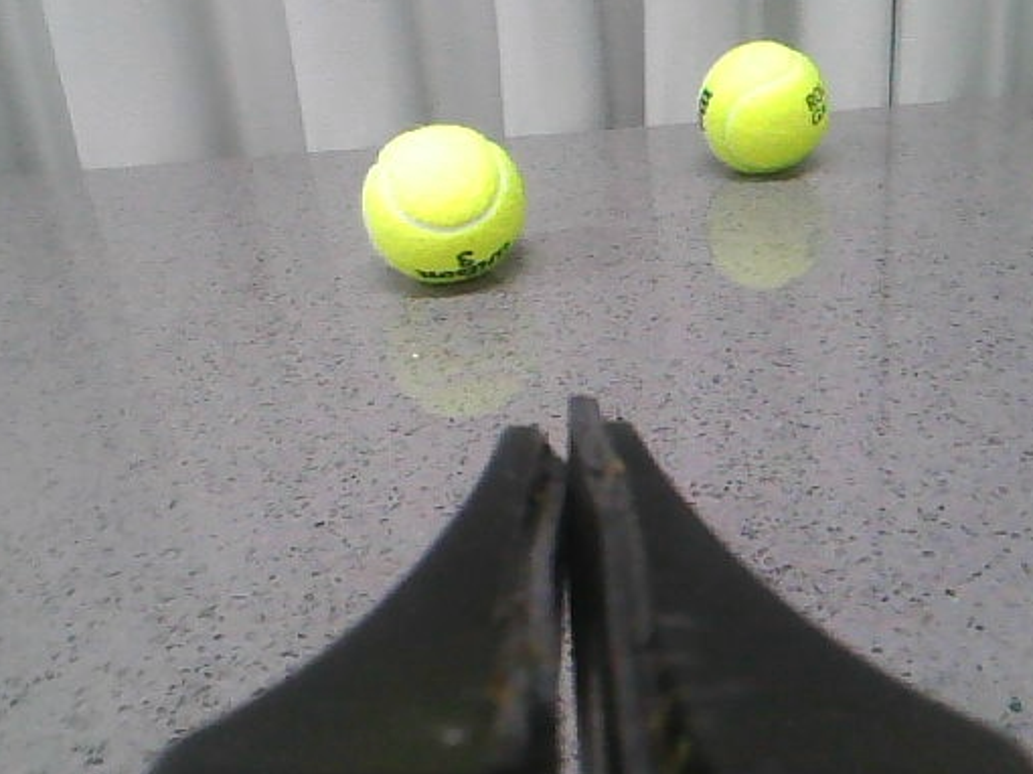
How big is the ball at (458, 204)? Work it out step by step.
Actual span ≈ 6.8 cm
Endpoints: (361, 204), (525, 204)
Span in pixels = 525 - 361 = 164 px
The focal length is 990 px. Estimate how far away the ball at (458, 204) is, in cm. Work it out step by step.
Depth = focal length * actual span / span in pixels = 990 * 6.8 / 164 = 41.0 cm
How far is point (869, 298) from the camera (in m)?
0.38
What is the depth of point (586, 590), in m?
0.10
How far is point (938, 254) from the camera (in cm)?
40.8
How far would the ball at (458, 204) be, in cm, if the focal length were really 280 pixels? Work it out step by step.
Depth = focal length * actual span / span in pixels = 280 * 6.8 / 164 = 11.6 cm
